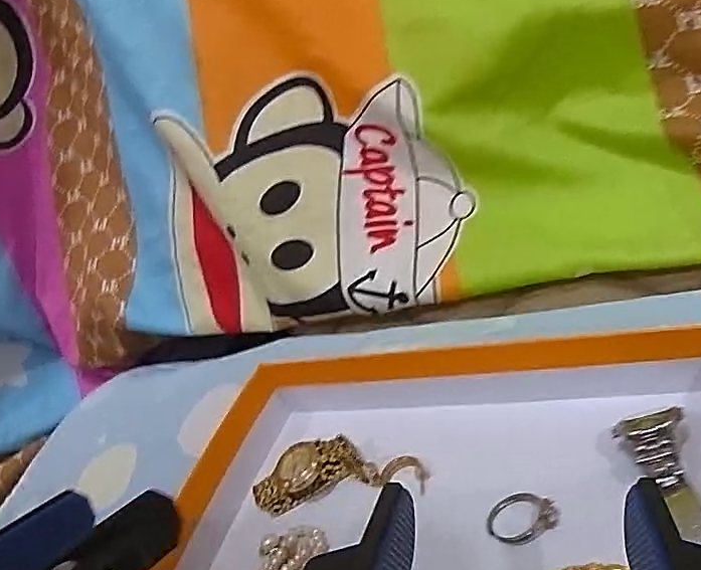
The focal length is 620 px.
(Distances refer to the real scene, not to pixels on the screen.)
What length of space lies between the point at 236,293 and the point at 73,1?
0.998 feet

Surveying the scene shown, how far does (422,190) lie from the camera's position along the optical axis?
38.2 centimetres

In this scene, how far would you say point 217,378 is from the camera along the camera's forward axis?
0.357 meters

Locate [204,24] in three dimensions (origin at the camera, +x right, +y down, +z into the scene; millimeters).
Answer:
(-109, -178, 398)

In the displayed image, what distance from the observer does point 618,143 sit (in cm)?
32.5

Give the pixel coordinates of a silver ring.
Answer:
[521,514]

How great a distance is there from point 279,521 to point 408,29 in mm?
283

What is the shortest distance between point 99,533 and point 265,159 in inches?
11.03

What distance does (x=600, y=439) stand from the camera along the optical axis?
0.668ft

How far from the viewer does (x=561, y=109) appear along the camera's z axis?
339 mm

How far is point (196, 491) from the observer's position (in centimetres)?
24.4

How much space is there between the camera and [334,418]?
0.277m

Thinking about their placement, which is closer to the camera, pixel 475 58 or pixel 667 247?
pixel 667 247

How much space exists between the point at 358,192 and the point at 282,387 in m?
0.147

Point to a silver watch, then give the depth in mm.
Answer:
[662,456], 175 mm

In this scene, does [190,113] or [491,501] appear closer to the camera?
[491,501]

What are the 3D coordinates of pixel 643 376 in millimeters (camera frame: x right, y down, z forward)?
(106, 33, 207)

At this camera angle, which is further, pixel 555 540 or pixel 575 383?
pixel 575 383

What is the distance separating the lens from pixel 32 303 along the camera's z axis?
55.3cm
